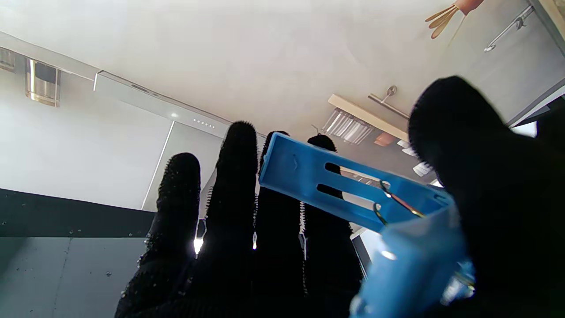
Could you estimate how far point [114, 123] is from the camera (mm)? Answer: 646 millimeters or so.
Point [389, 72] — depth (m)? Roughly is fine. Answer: I'd estimate 0.64 meters.
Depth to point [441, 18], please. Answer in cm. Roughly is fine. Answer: Looks like 57 centimeters.
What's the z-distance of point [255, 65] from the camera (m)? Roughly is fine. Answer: That's 0.59 meters.
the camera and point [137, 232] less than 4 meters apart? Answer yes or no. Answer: yes
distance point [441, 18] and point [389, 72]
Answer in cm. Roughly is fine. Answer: About 16 centimeters, straight-line.
